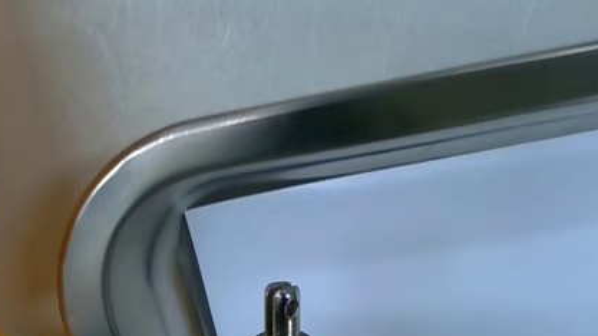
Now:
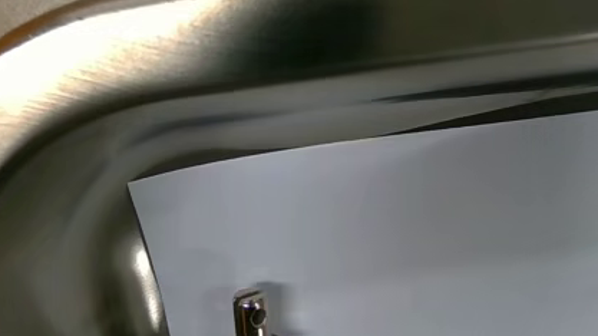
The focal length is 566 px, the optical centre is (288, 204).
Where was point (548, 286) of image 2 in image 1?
[448, 265]
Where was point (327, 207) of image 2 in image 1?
[303, 222]
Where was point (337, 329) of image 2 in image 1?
[315, 298]
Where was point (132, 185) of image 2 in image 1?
[188, 213]
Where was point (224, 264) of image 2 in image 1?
[242, 260]
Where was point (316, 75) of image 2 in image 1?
[280, 158]
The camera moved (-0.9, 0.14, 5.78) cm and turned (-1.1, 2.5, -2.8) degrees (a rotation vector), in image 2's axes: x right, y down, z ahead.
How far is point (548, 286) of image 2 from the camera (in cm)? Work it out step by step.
Same point in image 1: (448, 265)
Lens distortion: small
With the camera's turn undone = (448, 265) rotated by (1.1, -2.5, 2.8) degrees = (419, 260)
Disparity in x = 419 - 548 = -129 px
Pixels from centre = 419 - 288 = 131 px
Depth = (focal length * move right - pixels from centre * move ahead) / disparity = (566 * (-0.9) - 131 * 5.78) / (-129) = (-509.4 - 757.18) / (-129) = -1266.58 / (-129) = 9.8 cm
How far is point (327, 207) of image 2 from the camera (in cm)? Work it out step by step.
Same point in image 1: (303, 222)
Lens distortion: small
With the camera's turn undone = (303, 222) rotated by (1.1, -2.5, 2.8) degrees = (278, 211)
Disparity in x = 278 - 327 = -49 px
Pixels from centre = 278 - 288 = -10 px
Depth = (focal length * move right - pixels from centre * move ahead) / disparity = (566 * (-0.9) - (-10) * 5.78) / (-49) = (-509.4 - (-57.8)) / (-49) = -451.6 / (-49) = 9.2 cm
